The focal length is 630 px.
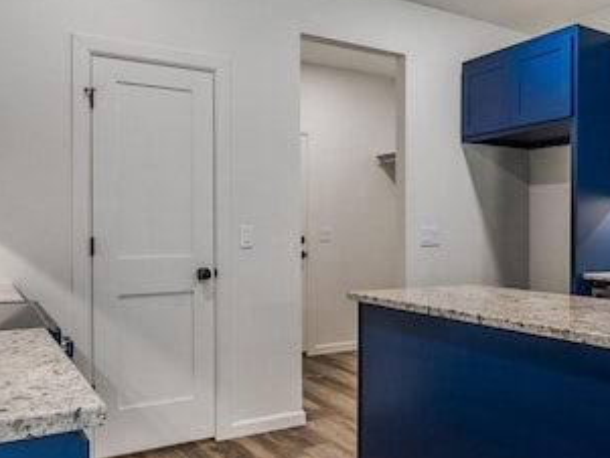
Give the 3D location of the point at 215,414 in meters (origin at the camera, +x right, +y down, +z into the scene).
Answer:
(-0.49, 1.07, 3.70)

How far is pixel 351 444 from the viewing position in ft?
11.6

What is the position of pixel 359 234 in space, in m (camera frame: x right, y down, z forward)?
(0.59, 0.06, 6.34)

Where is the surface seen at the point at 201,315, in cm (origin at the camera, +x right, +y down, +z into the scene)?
(-56, 50, 368)

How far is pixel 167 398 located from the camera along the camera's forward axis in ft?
11.8

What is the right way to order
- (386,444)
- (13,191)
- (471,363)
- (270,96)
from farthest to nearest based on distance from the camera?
(270,96), (13,191), (386,444), (471,363)

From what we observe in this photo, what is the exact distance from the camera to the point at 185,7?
3671 mm

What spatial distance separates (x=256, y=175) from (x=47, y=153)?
1.09 meters

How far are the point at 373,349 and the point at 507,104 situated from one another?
2.35m

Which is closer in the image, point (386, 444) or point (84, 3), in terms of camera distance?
point (386, 444)

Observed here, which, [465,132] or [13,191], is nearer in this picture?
[13,191]

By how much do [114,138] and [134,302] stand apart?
875 millimetres

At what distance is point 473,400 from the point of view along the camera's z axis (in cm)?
195

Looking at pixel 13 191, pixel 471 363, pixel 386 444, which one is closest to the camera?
pixel 471 363

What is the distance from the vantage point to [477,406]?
1.94 metres

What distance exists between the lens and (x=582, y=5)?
170 inches

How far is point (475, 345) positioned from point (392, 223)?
181 inches

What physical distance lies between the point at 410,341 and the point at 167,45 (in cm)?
226

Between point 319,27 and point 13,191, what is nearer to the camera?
point 13,191

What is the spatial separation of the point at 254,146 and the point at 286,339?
1.18 metres

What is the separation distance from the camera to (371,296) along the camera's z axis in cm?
242

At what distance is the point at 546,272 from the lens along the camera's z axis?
15.7ft

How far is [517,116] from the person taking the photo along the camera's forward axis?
4.01 m
